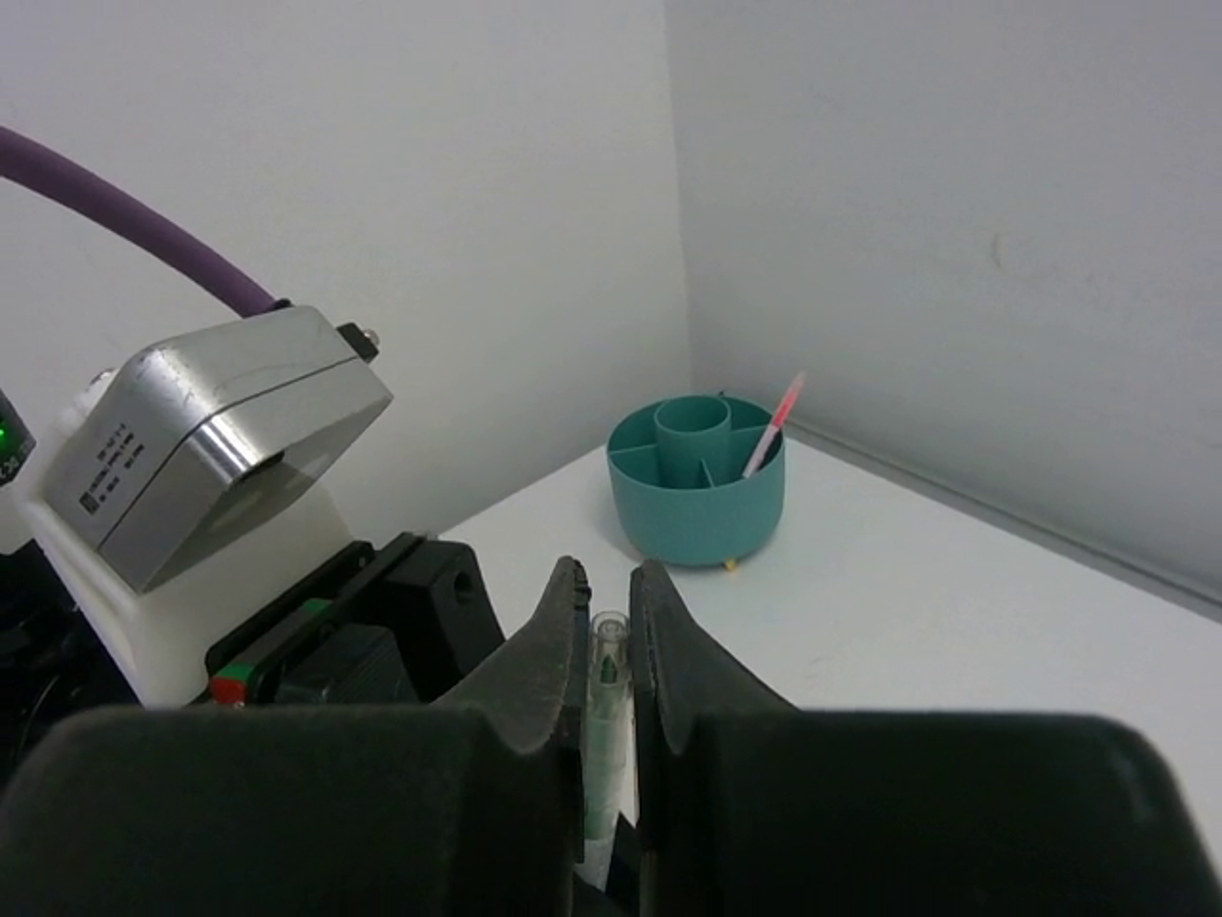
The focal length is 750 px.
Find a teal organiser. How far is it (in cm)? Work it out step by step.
Pixel: (690, 511)
Edges: (611, 480), (783, 480)
Size in the image = 783 - 611 = 172 px
Physical size ≈ 13.7 cm
Distance = focal length · physical size / size in the image = 750 · 13.7 / 172 = 59.7 cm
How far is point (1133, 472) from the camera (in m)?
0.604
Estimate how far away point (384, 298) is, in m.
0.691
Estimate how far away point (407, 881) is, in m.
0.033
